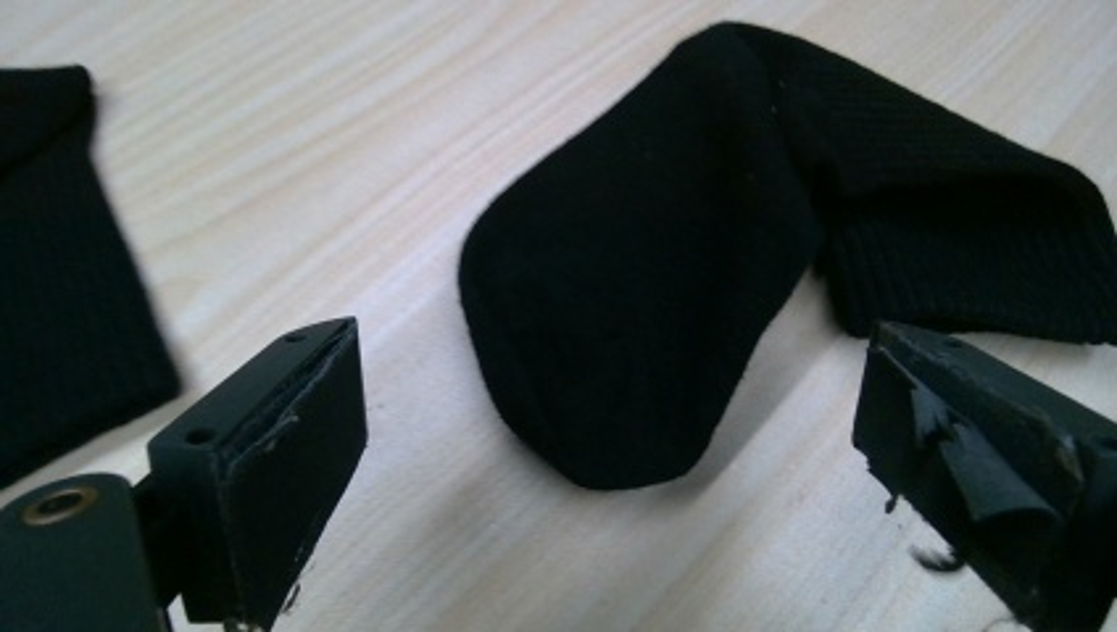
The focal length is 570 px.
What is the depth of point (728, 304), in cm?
13.4
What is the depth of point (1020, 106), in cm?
17.8
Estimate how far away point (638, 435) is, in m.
0.13
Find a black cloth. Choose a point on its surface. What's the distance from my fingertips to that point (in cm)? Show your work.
Where the fingertips would meet: pixel (607, 354), depth ~ 11.4 cm
Black cloth: pixel (770, 164), depth ~ 14.4 cm
Ahead = object depth - fingertip depth = 14.4 - 11.4 = 3.0 cm
Right of the fingertips ~ 4.4 cm
Down from the fingertips ~ -4.6 cm
Total distance = sqrt(ahead**2 + right**2 + down**2) = sqrt(3.0**2 + 4.4**2 + (-4.6)**2) = 7.0 cm
